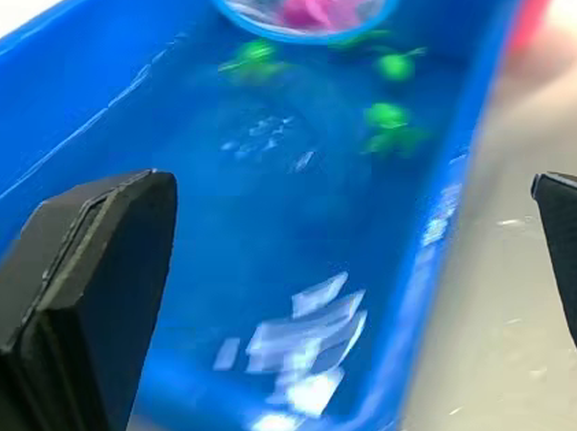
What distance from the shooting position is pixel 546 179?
93 mm

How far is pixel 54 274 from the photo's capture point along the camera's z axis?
0.203 feet

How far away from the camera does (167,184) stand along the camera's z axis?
0.093 m

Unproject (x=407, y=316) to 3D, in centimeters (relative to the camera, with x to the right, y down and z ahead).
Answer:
(3.4, 2.9, 15.1)

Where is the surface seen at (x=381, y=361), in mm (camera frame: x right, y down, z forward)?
(25, 39, 142)

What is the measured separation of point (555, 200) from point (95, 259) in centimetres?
7.3

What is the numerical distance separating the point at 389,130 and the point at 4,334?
0.795ft

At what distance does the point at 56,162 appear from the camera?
0.253 m

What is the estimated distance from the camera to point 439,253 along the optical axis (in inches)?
6.55

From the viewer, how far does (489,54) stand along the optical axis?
23.9cm

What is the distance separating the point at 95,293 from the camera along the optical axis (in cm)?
6.3

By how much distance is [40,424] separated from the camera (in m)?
0.060

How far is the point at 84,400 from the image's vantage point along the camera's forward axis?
0.212 feet

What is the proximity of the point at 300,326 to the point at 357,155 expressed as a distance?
4.01 inches

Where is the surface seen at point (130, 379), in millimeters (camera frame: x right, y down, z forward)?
(-21, 22, 75)
